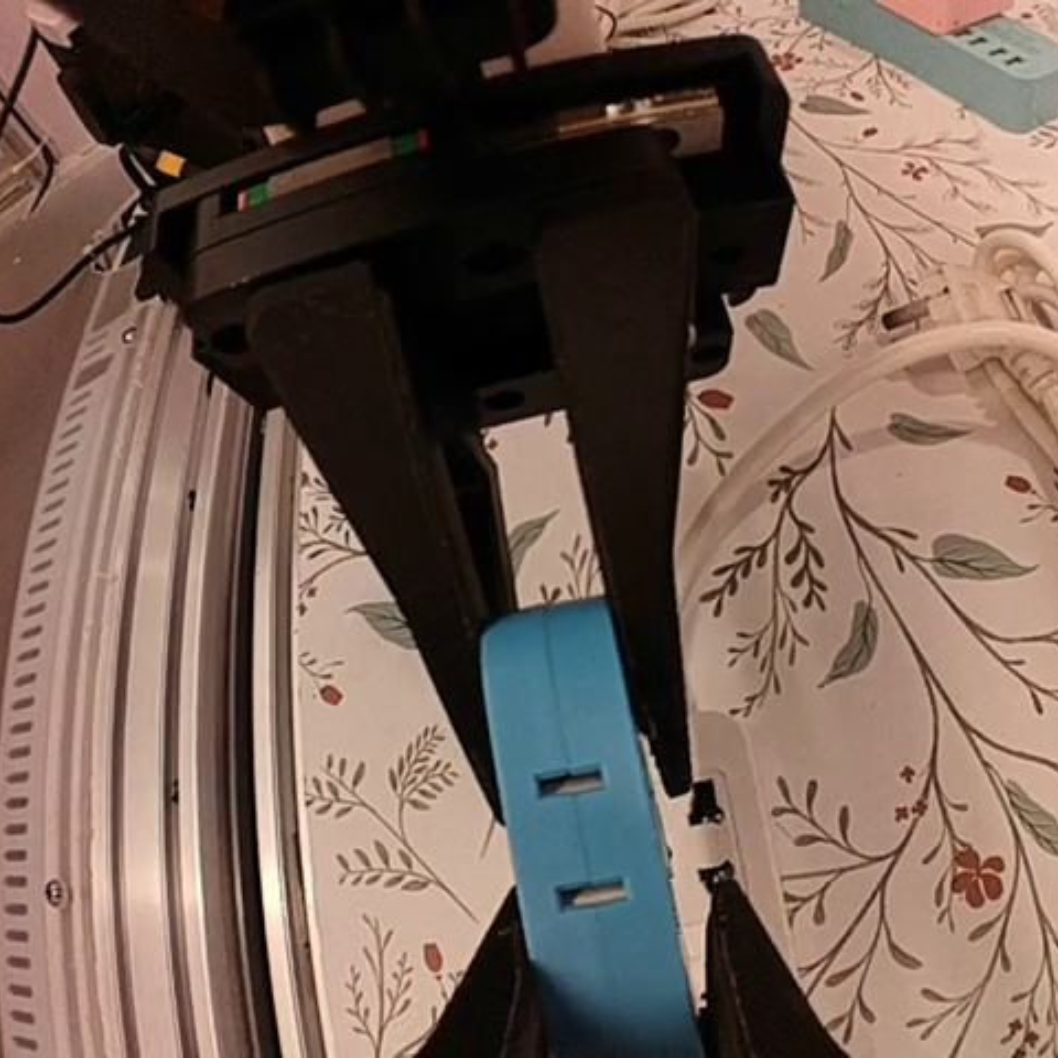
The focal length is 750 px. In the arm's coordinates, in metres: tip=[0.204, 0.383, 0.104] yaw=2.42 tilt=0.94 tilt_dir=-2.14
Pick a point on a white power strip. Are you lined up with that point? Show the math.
White power strip: at (741, 821)
Going straight down, the gripper lands at: (625, 912)
Error right in the picture ≈ 0.011 m
Error up in the picture ≈ 0.021 m
Picture right, in the arm's axes = (cos(yaw), sin(yaw)) = (cos(2.42), sin(2.42)) = (-0.751, 0.661)
Picture up, in the arm's axes = (-sin(yaw), cos(yaw)) = (-0.661, -0.751)
Move = error right * picture right + error up * picture up = 0.011 * (-0.751, 0.661) + 0.021 * (-0.661, -0.751) = (-0.022, -0.009) m
New position = tip + move = (0.204, 0.383) + (-0.022, -0.009) = (0.182, 0.374) m
Length of the move = sqrt((-0.022)^2 + (-0.009)^2) = 0.024 m
Lined up (within 0.02 m)? 0.024 >= 0.02, so no
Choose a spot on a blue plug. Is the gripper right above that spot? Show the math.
Blue plug: at (580, 860)
Going straight down, the gripper lands at: (625, 912)
Error right in the picture ≈ 0.000 m
Error up in the picture ≈ 0.007 m
Picture right, in the arm's axes = (cos(yaw), sin(yaw)) = (cos(2.42), sin(2.42)) = (-0.751, 0.661)
Picture up, in the arm's axes = (-sin(yaw), cos(yaw)) = (-0.661, -0.751)
Move = error right * picture right + error up * picture up = 0.000 * (-0.751, 0.661) + 0.007 * (-0.661, -0.751) = (-0.005, -0.005) m
New position = tip + move = (0.204, 0.383) + (-0.005, -0.005) = (0.199, 0.378) m
Length of the move = sqrt((-0.005)^2 + (-0.005)^2) = 0.007 m
Lined up (within 0.02 m)? 0.007 < 0.02, so yes
